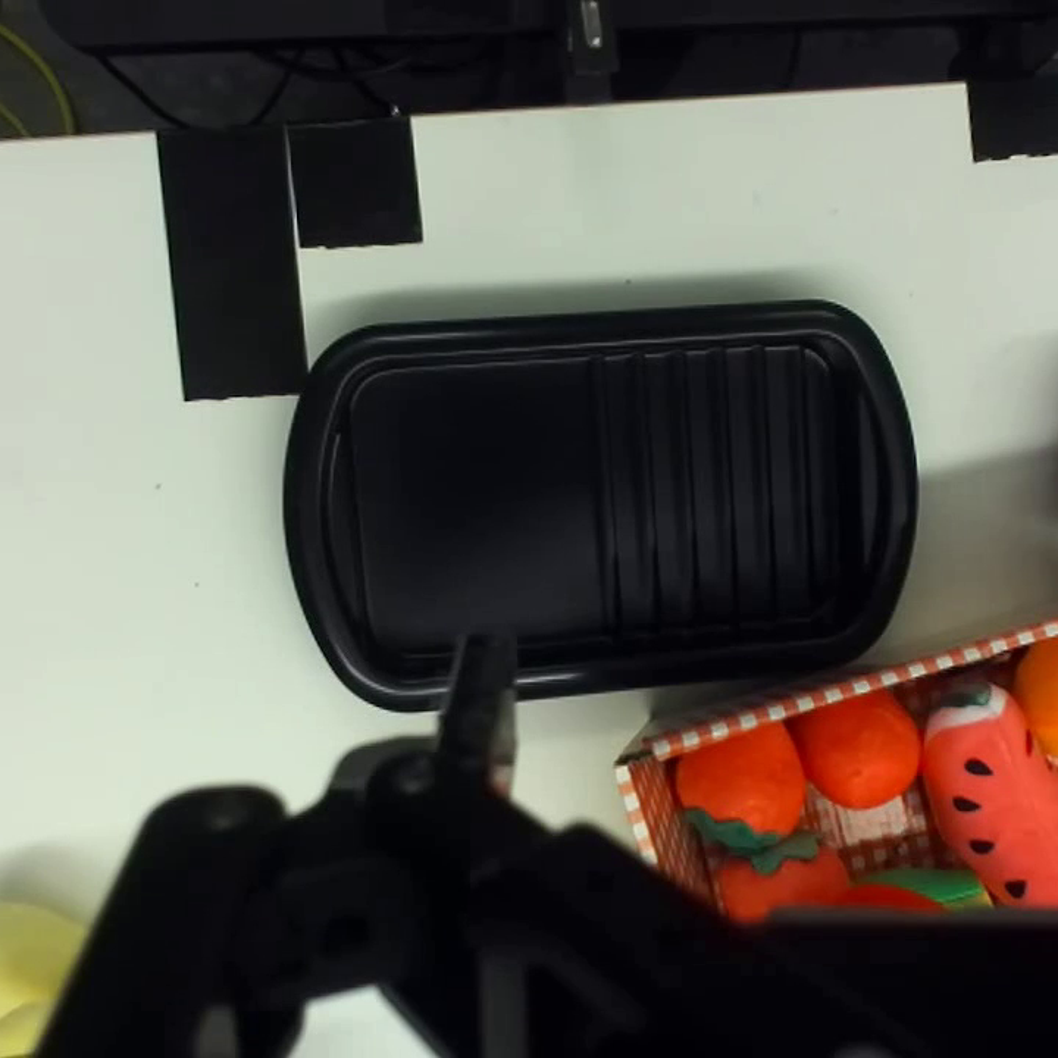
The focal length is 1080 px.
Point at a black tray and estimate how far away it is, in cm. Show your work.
Position in the image: (610, 487)
Opposite edges: (287, 526), (916, 478)
Size in pixels = sqrt((916 - 287)**2 + (526 - 478)**2) = 631 px
Physical size ~ 26.0 cm
Depth = focal length * physical size / size in pixels = 1080 * 26.0 / 631 = 44.5 cm
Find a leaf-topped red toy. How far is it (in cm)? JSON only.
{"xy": [1008, 820], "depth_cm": 44.4}
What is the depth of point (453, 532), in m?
0.46
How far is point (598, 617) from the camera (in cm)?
47.1
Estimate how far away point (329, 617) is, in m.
0.43
